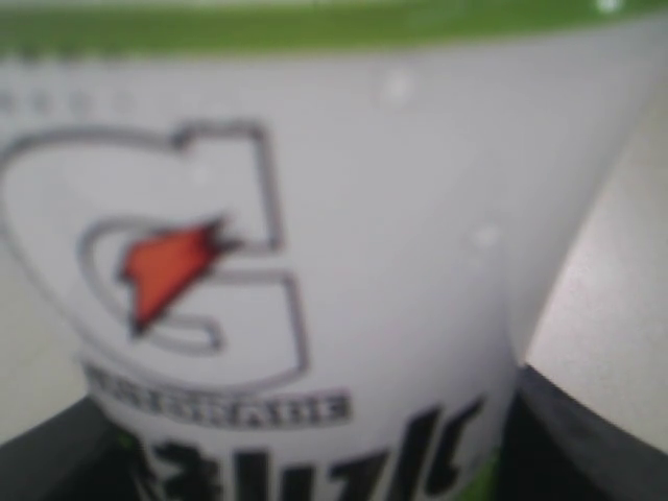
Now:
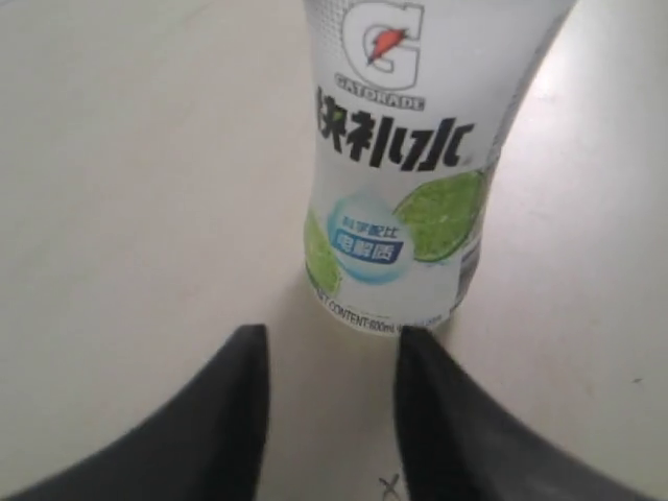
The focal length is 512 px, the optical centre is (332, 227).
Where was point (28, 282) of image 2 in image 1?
out of view
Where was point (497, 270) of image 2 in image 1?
out of view
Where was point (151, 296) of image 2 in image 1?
out of view
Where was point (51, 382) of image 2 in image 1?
out of view
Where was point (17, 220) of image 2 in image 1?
out of view
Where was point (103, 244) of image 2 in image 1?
out of view
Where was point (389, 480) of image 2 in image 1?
out of view
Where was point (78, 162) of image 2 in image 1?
out of view
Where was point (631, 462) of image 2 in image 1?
out of view
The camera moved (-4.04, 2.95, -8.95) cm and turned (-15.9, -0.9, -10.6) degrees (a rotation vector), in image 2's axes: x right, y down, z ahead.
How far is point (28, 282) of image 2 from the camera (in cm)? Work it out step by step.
Match in image 1: out of view, so can't triangulate
Estimated depth ~ 23.9 cm
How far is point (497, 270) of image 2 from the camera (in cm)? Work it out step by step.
Match in image 1: out of view, so can't triangulate
Estimated depth ~ 24.5 cm
